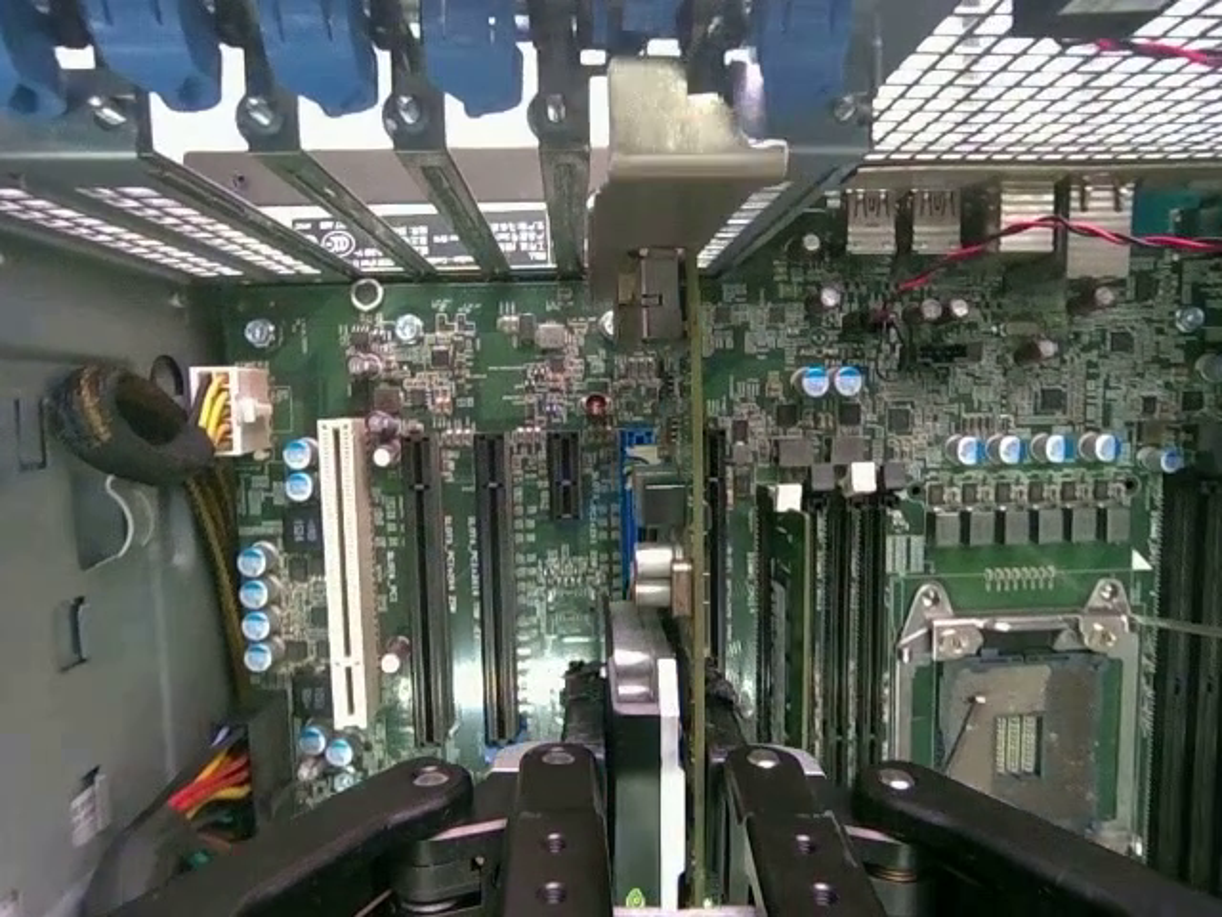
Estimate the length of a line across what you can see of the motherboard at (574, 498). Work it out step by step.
Real size ≈ 28.1 cm
Edges: (239, 477), (1190, 538)
Apparent size = √((1190 - 239)² + (538 - 477)²) = 953 px
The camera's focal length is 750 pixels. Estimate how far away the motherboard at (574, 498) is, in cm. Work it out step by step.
Distance from the camera = focal length × real size / apparent size = 750 × 28.1 / 953 = 22.1 cm
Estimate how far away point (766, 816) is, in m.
0.091
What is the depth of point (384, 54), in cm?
9.8
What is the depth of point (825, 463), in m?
0.202
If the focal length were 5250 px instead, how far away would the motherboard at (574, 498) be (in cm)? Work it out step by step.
Distance from the camera = focal length × real size / apparent size = 5250 × 28.1 / 953 = 154.8 cm
